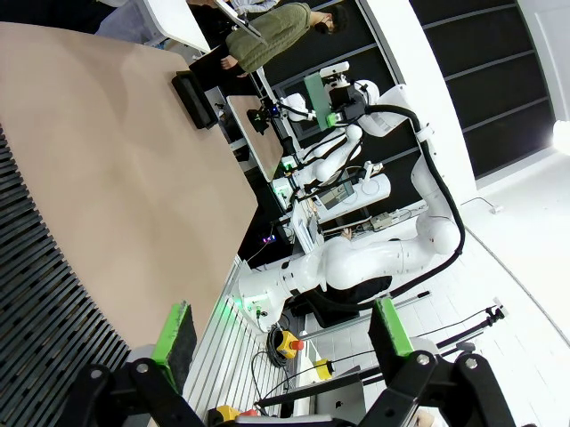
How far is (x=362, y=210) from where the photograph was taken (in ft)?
17.410

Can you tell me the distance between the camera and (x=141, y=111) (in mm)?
592

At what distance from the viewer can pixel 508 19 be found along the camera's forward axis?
375.6cm

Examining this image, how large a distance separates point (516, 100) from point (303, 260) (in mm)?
5579

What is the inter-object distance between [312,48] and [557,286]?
4.477 metres

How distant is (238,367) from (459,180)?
16.732 ft

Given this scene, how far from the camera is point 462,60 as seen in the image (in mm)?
4178

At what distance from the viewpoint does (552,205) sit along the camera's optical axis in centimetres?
333.1

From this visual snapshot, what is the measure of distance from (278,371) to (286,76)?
4435mm

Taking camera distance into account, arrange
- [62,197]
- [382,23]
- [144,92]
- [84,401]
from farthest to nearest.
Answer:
1. [382,23]
2. [144,92]
3. [62,197]
4. [84,401]

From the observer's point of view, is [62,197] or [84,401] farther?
[62,197]

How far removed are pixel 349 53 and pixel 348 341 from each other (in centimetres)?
399.4

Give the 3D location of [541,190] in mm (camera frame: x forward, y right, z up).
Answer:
(3732, 3831, 411)

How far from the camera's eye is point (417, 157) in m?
4.906

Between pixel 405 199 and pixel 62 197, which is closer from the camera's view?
pixel 62 197

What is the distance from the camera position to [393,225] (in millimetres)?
4971

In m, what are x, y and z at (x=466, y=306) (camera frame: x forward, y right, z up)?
(2.920, 1.897, -0.921)

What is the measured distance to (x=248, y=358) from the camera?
3.022 feet

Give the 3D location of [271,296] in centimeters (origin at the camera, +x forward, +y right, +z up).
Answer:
(102.0, -4.3, -25.3)

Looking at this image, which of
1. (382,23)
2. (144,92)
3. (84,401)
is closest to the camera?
(84,401)

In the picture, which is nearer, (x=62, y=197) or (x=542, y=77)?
(x=62, y=197)

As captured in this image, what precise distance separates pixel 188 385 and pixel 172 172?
1.510 feet

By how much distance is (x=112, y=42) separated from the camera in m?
0.556
